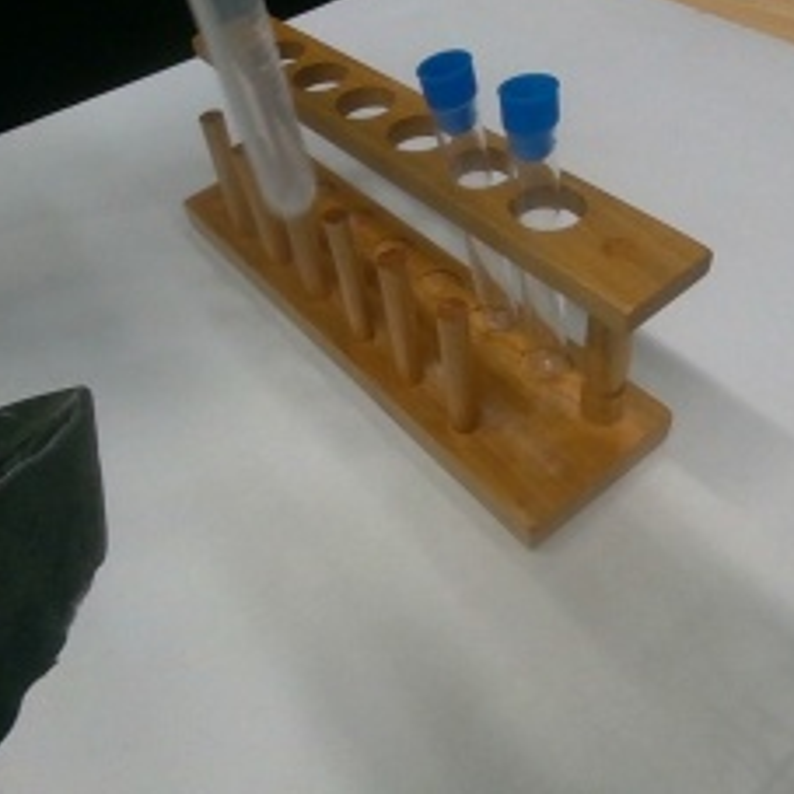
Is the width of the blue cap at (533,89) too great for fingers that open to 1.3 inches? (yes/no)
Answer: no
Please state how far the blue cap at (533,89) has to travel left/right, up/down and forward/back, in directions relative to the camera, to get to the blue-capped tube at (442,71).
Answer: 0.9 inches to the left / 0.4 inches up / 0.5 inches forward
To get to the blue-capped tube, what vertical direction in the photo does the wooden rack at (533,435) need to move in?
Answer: up
